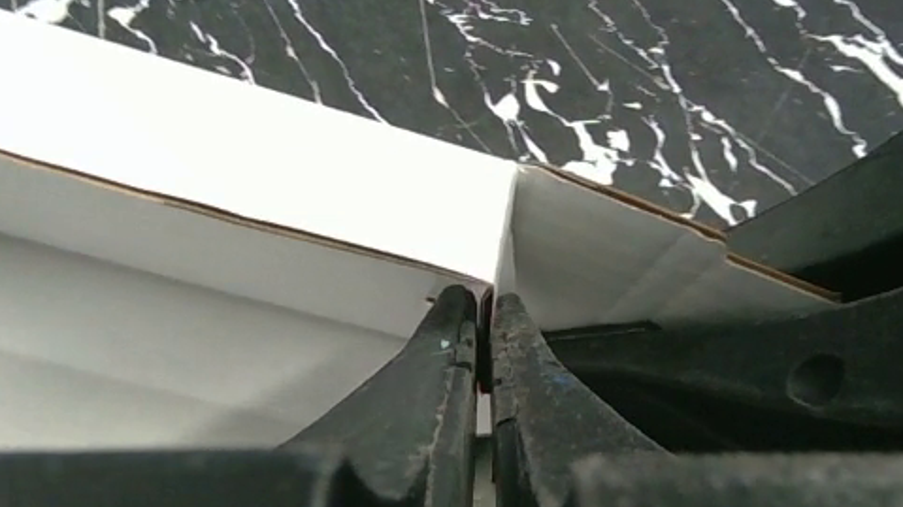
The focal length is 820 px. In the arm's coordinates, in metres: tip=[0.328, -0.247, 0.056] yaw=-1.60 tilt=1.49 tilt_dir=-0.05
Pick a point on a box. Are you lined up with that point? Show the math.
Box: pixel (97, 249)
Going straight down, the gripper lands at: (483, 311)
Offset right in the image ≈ -0.077 m
Offset up in the image ≈ 0.021 m
Image right, in the arm's axes = (cos(yaw), sin(yaw)) = (cos(-1.60), sin(-1.60)) = (-0.029, -1.000)
Image up, in the arm's axes = (-sin(yaw), cos(yaw)) = (1.000, -0.029)
Move = offset right × image right + offset up × image up = -0.077 × (-0.029, -1.000) + 0.021 × (1.000, -0.029) = (0.023, 0.076) m
Goal = tip + move = (0.328, -0.247) + (0.023, 0.076) = (0.351, -0.171) m
Distance to move = √(0.023² + 0.076²) = 0.079 m
Lined up (within 0.02 m)? 0.079 ≥ 0.02, so no
